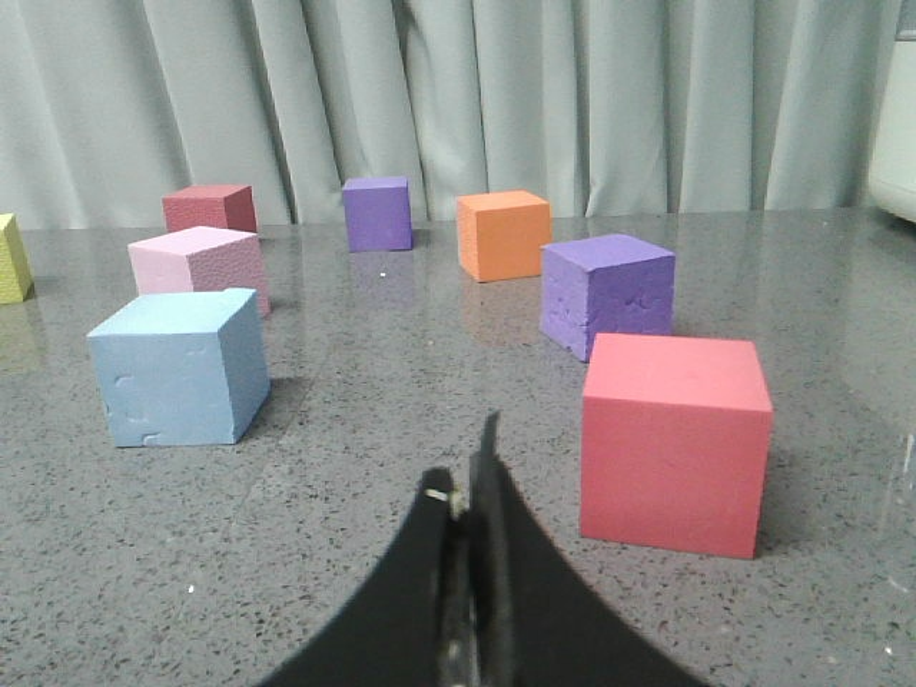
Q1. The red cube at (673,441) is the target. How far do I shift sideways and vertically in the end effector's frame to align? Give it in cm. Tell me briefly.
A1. It's 7cm to the right and 5cm down.

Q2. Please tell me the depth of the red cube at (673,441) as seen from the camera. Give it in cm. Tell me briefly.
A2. Depth: 24cm.

